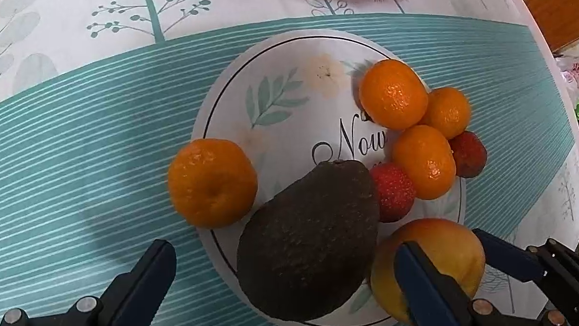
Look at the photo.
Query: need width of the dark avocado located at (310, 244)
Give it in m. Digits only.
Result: 0.056
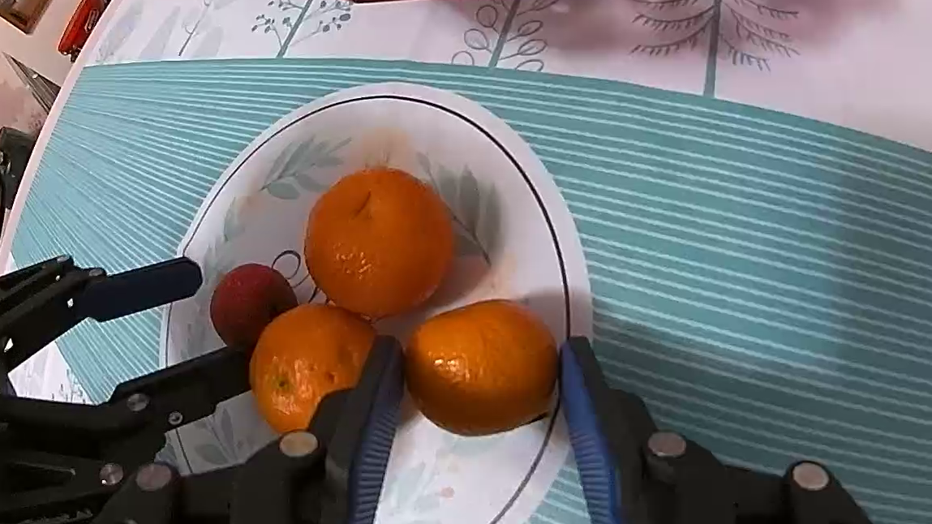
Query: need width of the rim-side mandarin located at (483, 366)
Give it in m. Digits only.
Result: 0.037
